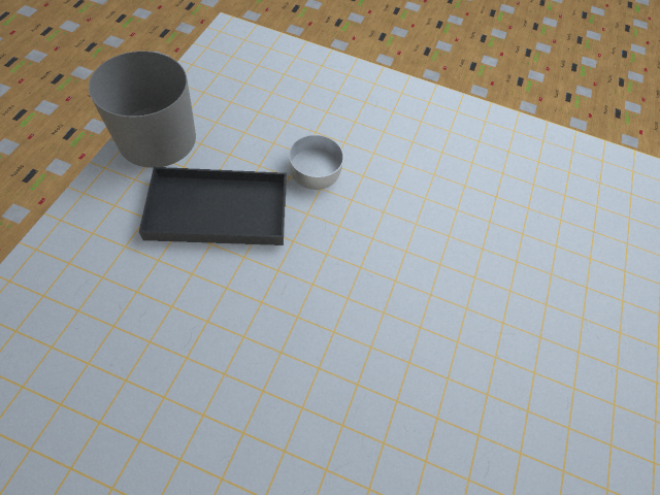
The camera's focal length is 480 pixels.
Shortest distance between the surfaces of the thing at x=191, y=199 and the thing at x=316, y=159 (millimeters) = 10
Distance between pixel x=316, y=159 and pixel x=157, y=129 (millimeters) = 218
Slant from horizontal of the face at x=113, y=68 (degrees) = 88
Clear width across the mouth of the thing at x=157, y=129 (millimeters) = 117
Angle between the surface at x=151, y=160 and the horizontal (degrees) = 87
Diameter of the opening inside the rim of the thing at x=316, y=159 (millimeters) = 74
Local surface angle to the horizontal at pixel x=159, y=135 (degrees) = 87
